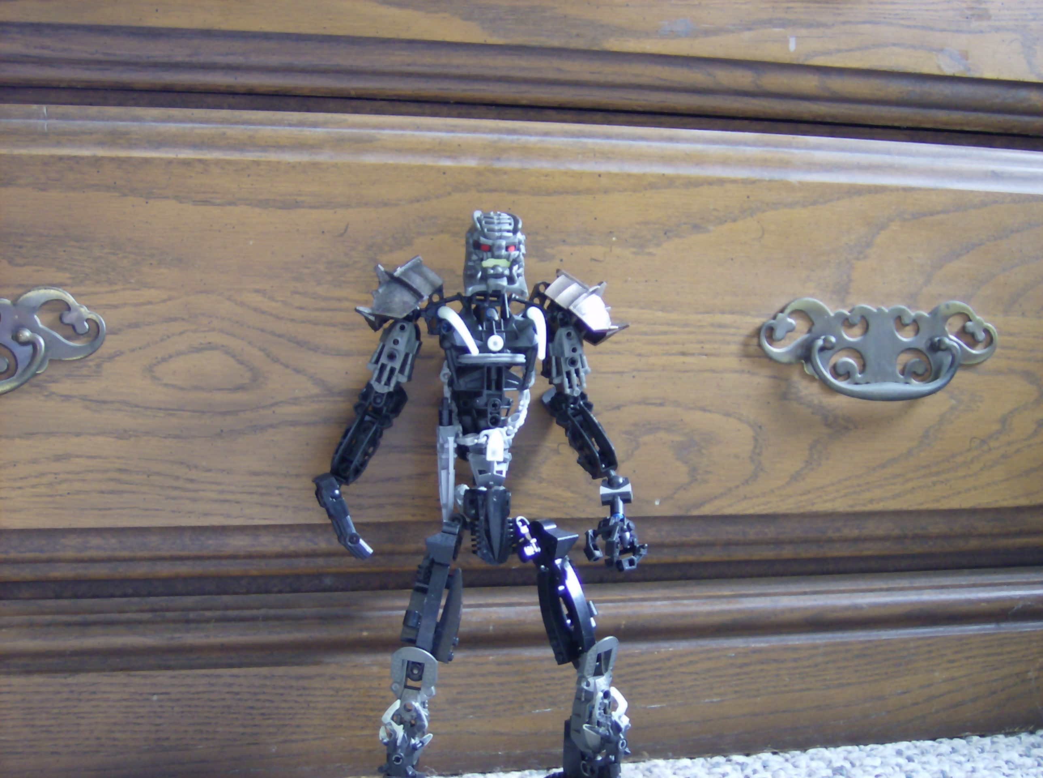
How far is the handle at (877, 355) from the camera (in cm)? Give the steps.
Endpoints: (759, 344), (995, 349)
Physical size ≈ 14.2 cm
Apparent size = √((995 - 759)² + (349 - 344)²) = 236 px
Focal length ≈ 1380 px
Distance = focal length × physical size / apparent size = 1380 × 14.2 / 236 = 83.0 cm
